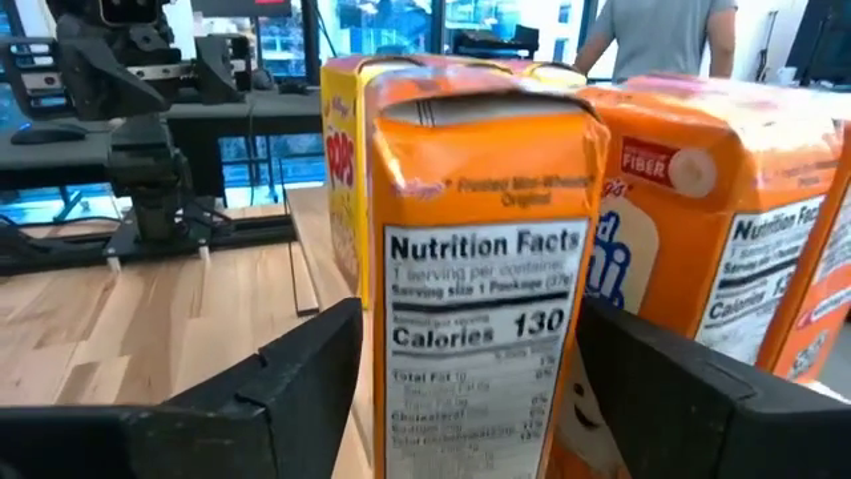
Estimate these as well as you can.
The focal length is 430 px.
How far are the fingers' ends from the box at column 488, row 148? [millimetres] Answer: 52 mm.
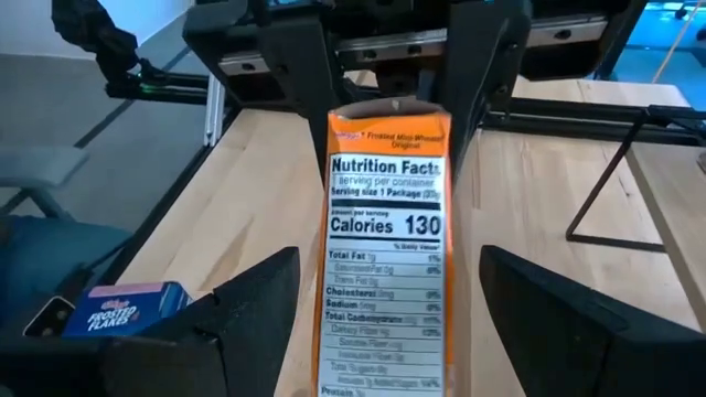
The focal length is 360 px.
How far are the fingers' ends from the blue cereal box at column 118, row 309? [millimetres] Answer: 245 mm.
